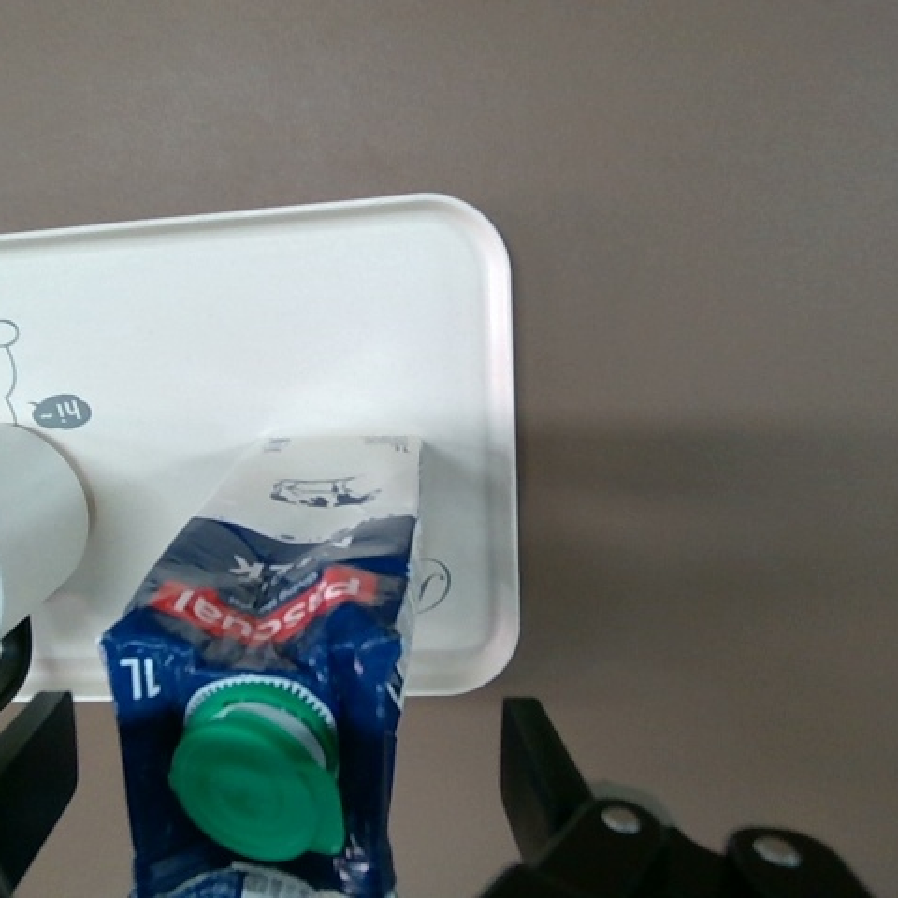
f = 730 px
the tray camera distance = 12.6 inches.
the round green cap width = 1.2 inches.
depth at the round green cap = 5.1 inches.
